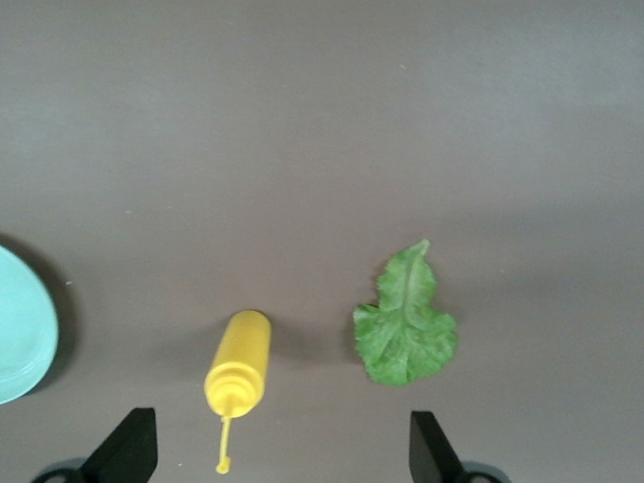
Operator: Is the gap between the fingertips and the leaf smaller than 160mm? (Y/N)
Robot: N
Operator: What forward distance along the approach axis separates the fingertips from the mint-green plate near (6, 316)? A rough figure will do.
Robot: 306mm
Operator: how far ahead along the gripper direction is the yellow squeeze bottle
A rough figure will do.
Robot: 176mm
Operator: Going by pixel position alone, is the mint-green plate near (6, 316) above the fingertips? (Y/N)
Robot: Y
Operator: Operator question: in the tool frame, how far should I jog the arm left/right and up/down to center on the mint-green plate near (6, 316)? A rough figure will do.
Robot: left: 325mm, down: 34mm
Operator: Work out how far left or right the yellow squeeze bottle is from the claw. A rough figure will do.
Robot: left: 52mm
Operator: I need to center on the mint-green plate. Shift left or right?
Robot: left
